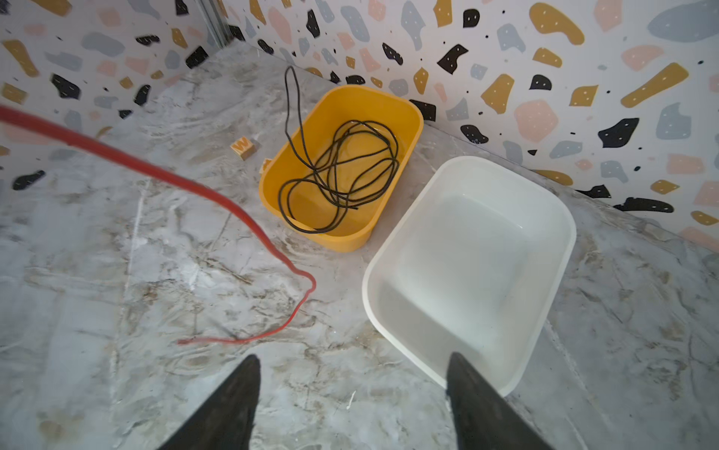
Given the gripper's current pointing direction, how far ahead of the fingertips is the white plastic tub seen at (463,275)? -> 198 millimeters
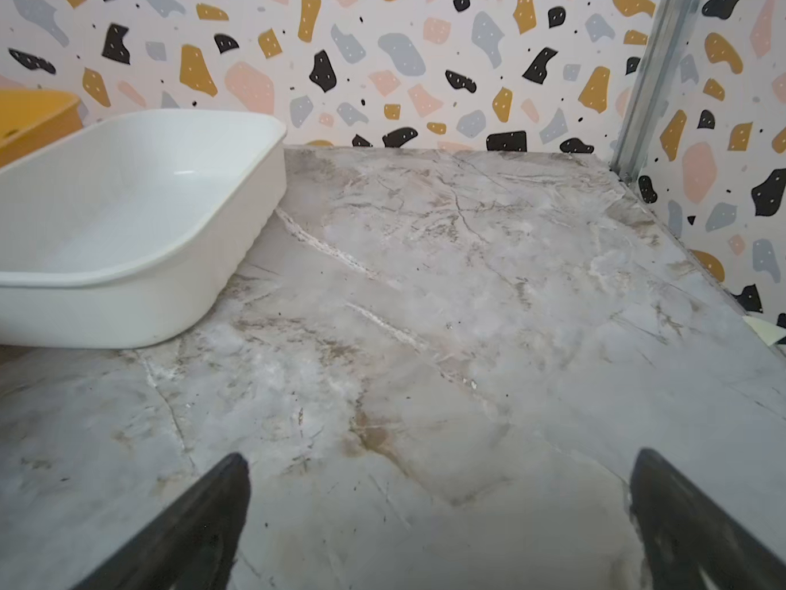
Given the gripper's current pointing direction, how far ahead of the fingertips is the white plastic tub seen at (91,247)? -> 215 millimeters
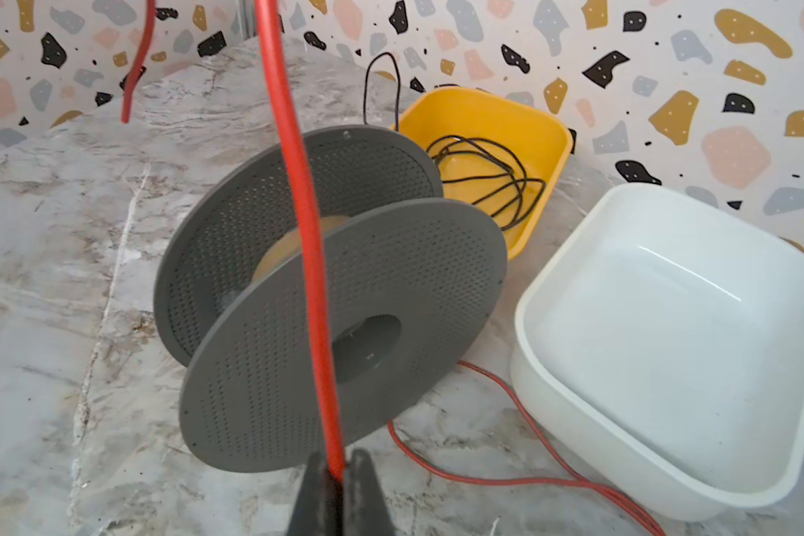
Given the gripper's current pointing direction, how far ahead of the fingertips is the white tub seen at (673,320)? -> 256 millimeters
